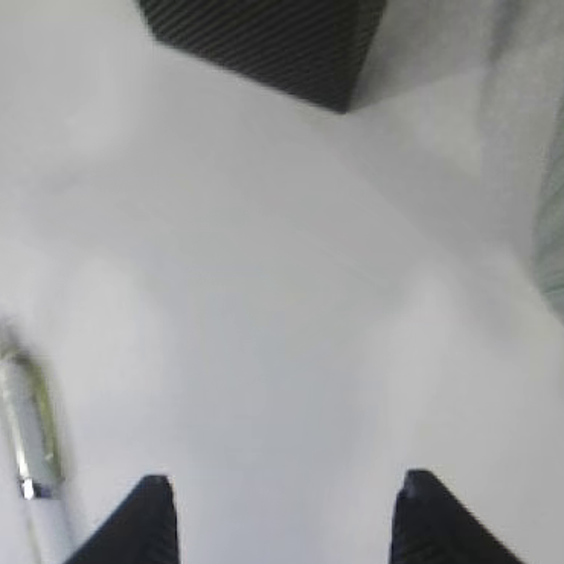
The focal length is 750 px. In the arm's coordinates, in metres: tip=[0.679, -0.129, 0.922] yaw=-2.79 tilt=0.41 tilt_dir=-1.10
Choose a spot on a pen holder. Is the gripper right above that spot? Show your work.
Pen holder: at (301, 46)
Going straight down, the gripper lands at: (294, 406)
Error right in the picture ≈ 0.004 m
Error up in the picture ≈ 0.106 m
Picture right, in the arm's axes = (cos(yaw), sin(yaw)) = (cos(-2.79), sin(-2.79)) = (-0.939, -0.344)
Picture up, in the arm's axes = (-sin(yaw), cos(yaw)) = (0.344, -0.939)
Move = error right × picture right + error up × picture up = 0.004 × (-0.939, -0.344) + 0.106 × (0.344, -0.939) = (0.033, -0.101) m
New position = tip + move = (0.679, -0.129) + (0.033, -0.101) = (0.712, -0.230) m
Length of the move = √(0.033² + (-0.101)²) = 0.106 m
Lined up (within 0.02 m)? 0.106 ≥ 0.02, so no
